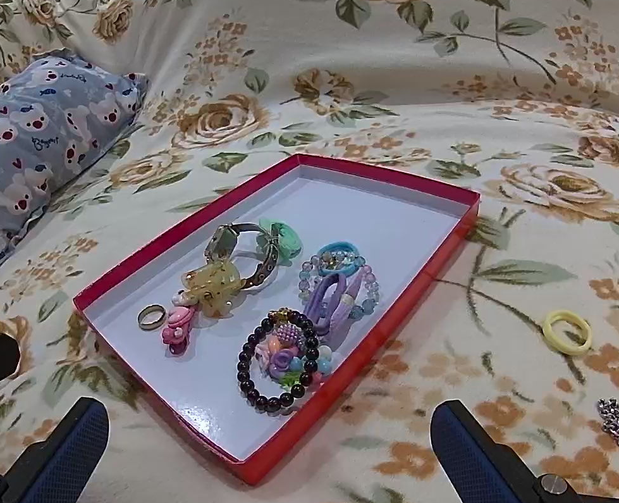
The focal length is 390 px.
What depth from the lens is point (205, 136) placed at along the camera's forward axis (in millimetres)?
652

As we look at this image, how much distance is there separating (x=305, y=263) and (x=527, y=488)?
0.24 metres

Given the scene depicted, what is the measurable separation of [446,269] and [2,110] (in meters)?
0.76

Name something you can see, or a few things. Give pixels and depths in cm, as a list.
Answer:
- bedspread (385,43): 55.7 cm

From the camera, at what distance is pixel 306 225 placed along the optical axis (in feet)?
1.19

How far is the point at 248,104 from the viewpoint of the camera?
64.7 cm

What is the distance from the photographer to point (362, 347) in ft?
0.68

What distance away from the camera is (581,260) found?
0.26 metres

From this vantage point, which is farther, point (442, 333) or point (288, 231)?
point (288, 231)

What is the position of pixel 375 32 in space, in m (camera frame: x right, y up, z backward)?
(0.115, 0.355, -0.555)

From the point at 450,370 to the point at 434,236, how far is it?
0.14 m

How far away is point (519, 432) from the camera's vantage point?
15.9 cm

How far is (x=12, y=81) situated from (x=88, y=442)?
854mm

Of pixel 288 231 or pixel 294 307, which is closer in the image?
pixel 294 307

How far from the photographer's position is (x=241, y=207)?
0.39m

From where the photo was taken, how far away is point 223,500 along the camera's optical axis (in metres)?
0.15

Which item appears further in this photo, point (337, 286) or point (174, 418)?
point (337, 286)

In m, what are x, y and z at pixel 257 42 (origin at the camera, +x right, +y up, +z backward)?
(-0.083, 0.371, -0.615)
